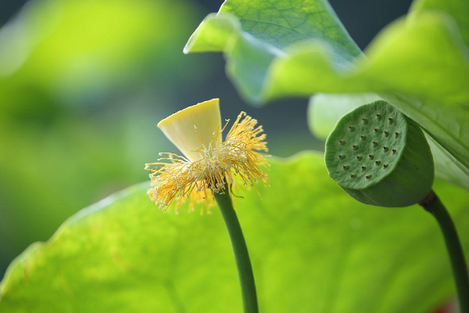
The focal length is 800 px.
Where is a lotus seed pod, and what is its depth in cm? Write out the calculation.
Pixel: (380, 156)
Endpoints: (337, 124), (427, 193)
Size in the image = √((427 − 337)² + (193 − 124)²) = 113 px
Real size ≈ 6.8 cm
Depth = focal length × real size ÷ size in the image = 800 × 6.8 ÷ 113 = 48.1 cm
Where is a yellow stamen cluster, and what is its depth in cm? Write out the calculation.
Pixel: (211, 165)
Endpoints: (148, 193), (264, 140)
Size in the image = √((264 − 148)² + (193 − 140)²) = 128 px
Real size ≈ 8.5 cm
Depth = focal length × real size ÷ size in the image = 800 × 8.5 ÷ 128 = 53.1 cm
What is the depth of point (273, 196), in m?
0.648
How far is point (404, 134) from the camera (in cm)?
46.6
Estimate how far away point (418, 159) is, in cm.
46.7
